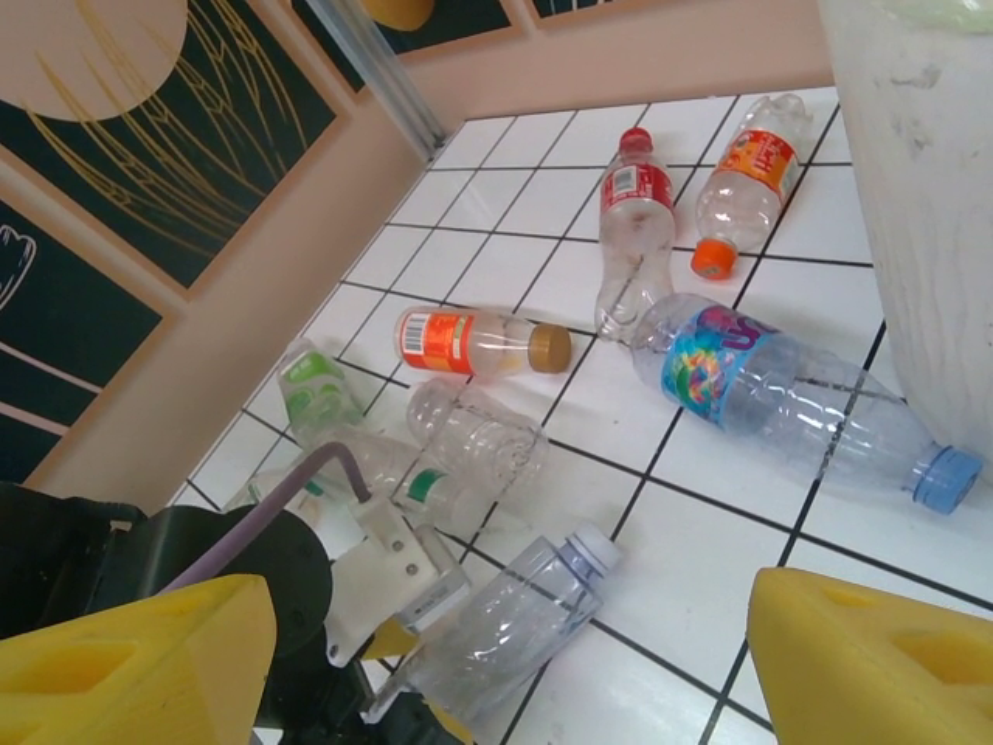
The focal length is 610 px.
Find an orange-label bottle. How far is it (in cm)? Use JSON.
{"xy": [764, 155], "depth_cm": 45.8}
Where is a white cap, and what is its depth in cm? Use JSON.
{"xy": [587, 539], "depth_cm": 39.2}
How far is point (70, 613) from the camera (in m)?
0.234
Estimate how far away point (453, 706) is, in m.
0.377
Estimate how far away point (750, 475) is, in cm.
38.1
